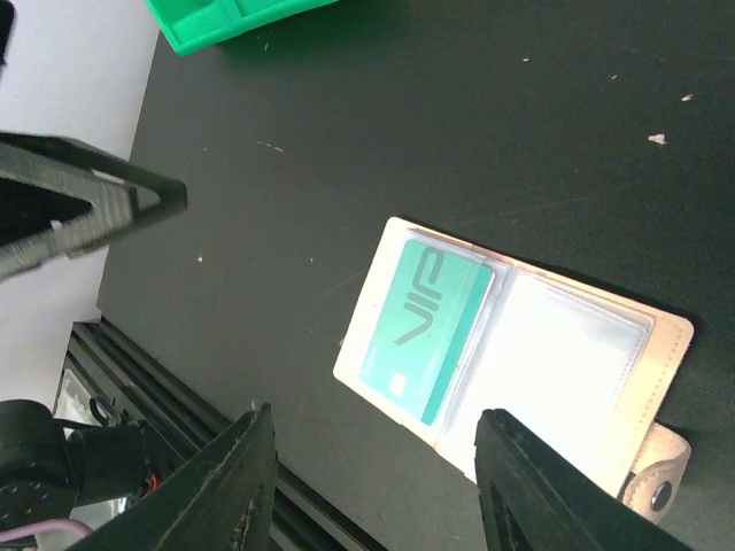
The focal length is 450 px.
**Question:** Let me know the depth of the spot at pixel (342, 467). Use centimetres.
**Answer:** Approximately 27.1 cm.

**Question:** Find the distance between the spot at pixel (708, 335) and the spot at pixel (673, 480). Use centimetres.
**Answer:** Approximately 5.4 cm.

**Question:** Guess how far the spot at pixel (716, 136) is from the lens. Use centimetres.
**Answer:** Approximately 17.0 cm.

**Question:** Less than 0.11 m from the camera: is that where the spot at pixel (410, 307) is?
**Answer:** No.

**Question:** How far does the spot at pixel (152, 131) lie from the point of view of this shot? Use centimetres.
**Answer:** Approximately 54.6 cm.

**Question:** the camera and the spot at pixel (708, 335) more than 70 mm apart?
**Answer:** Yes.

